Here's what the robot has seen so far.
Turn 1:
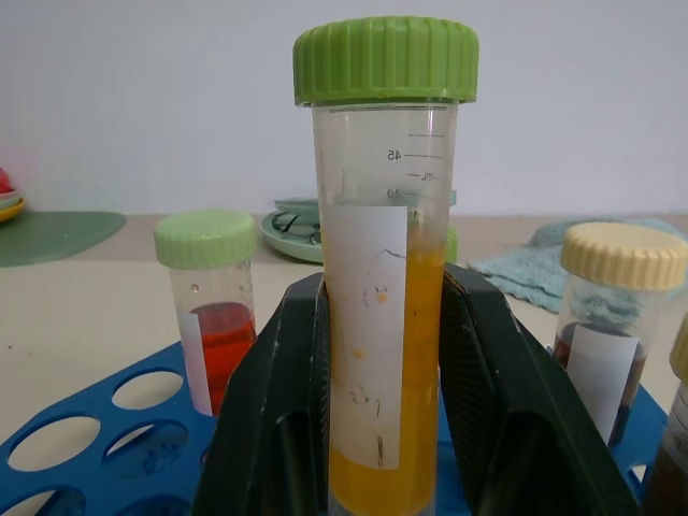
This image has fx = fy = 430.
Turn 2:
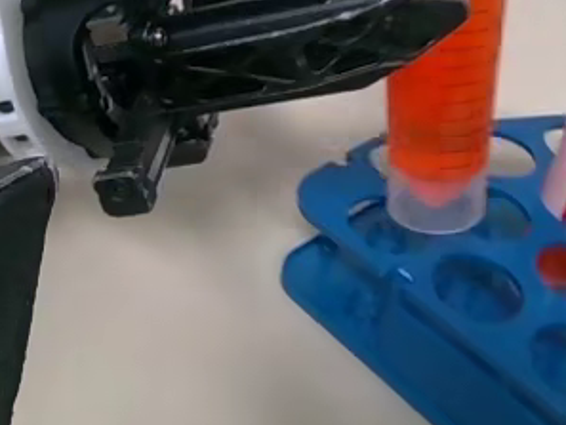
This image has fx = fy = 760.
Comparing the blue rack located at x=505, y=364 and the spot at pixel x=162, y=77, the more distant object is the blue rack located at x=505, y=364.
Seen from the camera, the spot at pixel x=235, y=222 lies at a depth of 303 mm.
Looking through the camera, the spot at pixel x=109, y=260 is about 282 mm away.
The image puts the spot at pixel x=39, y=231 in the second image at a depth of 93 mm.
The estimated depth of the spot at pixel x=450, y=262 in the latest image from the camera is 240 mm.
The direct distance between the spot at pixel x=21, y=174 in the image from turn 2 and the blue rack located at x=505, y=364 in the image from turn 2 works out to 159 mm.
